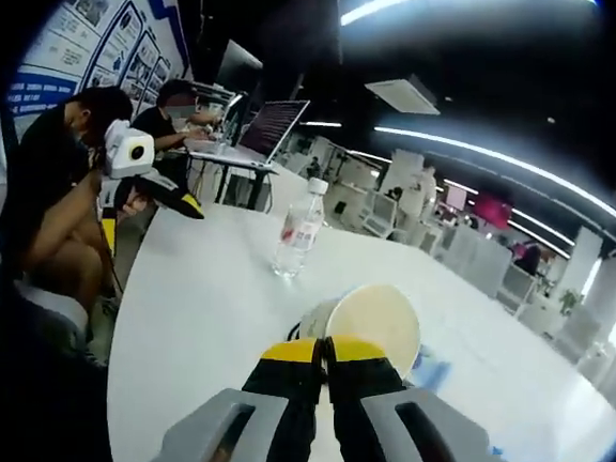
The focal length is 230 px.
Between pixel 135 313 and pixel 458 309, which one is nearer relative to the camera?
pixel 135 313

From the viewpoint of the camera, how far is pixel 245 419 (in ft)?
0.157

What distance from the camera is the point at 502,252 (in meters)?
1.101

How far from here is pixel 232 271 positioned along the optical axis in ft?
1.170

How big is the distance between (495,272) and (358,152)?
480.5 cm

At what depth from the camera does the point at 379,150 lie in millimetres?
5225

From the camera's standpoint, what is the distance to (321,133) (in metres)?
5.536

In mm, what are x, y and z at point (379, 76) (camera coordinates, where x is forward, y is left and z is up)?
(2818, -1060, 2424)

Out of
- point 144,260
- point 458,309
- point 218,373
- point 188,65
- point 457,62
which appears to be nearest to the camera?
point 218,373

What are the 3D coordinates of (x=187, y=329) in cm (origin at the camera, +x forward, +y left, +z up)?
(21.1, 13.6, -10.9)

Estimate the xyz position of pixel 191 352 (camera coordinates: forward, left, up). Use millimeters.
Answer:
(187, 121, -123)

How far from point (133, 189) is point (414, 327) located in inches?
16.09

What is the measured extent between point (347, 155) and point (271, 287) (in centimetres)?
541.3

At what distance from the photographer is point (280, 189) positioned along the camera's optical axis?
214.4 centimetres

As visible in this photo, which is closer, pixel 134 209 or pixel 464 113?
pixel 134 209

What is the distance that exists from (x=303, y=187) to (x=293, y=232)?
1.885 metres

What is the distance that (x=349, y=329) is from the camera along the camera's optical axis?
12.4cm

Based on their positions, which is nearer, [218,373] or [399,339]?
[399,339]

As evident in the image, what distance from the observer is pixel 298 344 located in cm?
9.7

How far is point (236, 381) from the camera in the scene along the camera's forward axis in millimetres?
178

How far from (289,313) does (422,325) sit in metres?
0.282

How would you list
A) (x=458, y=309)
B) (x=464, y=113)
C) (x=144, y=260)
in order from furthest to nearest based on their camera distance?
(x=464, y=113) > (x=458, y=309) > (x=144, y=260)

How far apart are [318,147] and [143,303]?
18.536ft
